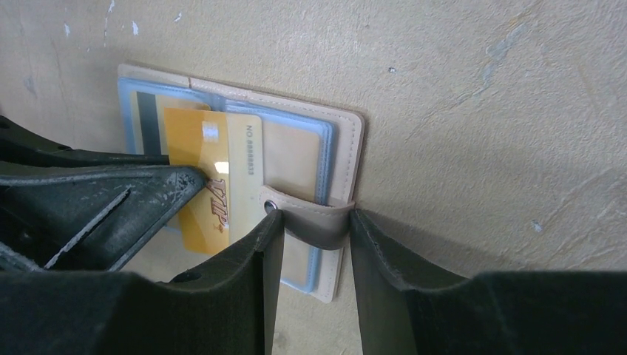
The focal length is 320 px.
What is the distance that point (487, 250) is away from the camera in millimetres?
127

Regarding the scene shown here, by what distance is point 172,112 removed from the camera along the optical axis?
16.2 cm

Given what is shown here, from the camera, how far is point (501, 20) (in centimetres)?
10.2

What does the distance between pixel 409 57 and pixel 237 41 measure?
8.2 centimetres

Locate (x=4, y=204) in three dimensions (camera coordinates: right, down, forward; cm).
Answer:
(-14.2, 1.0, 14.2)

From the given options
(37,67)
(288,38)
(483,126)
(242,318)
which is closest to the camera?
(242,318)

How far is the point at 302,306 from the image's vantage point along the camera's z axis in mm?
189

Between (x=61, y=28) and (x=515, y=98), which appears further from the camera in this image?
(x=61, y=28)

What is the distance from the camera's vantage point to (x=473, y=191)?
0.12 meters

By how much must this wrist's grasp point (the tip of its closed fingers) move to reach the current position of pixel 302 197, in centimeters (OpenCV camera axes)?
(-0.7, -0.8, 0.5)

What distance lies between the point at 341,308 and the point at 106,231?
0.13 metres

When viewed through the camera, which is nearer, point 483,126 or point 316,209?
point 483,126

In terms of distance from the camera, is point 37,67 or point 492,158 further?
point 37,67

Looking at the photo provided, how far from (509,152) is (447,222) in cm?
3.6

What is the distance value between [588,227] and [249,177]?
14.0 centimetres

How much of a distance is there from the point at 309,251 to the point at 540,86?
11.8cm

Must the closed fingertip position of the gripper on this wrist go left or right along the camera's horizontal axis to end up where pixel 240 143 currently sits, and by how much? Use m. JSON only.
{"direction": "left", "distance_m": 0.037}

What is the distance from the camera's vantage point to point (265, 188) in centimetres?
16.0

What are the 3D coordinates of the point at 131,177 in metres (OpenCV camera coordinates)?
(-0.088, -0.002, 0.150)

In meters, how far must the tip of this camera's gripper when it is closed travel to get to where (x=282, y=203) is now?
0.02

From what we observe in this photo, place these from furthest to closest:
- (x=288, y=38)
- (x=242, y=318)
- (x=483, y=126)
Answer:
1. (x=288, y=38)
2. (x=483, y=126)
3. (x=242, y=318)

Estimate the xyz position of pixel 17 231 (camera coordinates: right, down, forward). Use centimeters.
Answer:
(-13.7, 2.2, 14.4)

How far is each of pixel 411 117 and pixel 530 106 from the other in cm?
3.9

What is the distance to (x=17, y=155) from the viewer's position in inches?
6.25

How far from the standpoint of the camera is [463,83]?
11.3 cm

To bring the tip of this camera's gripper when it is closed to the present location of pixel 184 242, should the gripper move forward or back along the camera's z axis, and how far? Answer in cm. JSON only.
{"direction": "forward", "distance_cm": 4.3}

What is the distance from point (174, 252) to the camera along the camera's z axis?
0.23m
